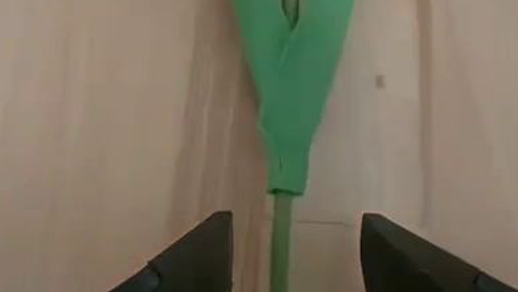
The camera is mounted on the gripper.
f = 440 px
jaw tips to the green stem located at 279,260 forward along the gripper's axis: 0.013 m
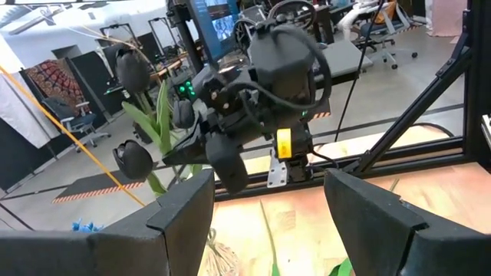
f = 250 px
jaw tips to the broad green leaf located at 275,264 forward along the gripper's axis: 0.270 m
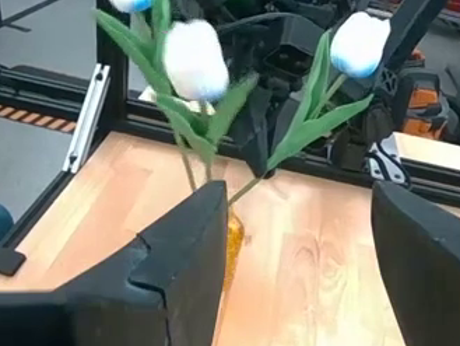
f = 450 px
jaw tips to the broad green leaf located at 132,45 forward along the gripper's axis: 0.257 m
